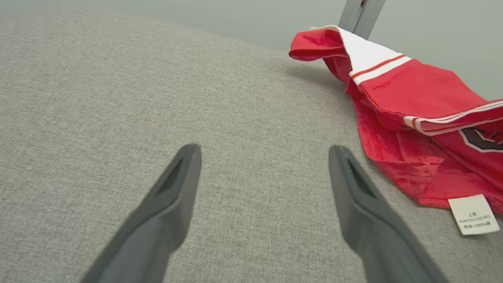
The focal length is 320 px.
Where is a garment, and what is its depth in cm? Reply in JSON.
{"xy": [459, 146], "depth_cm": 26.1}
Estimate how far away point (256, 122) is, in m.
0.281
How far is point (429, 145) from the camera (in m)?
0.272
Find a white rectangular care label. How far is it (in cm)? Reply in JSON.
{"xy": [470, 207], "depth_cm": 23.5}
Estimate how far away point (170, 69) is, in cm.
32.2
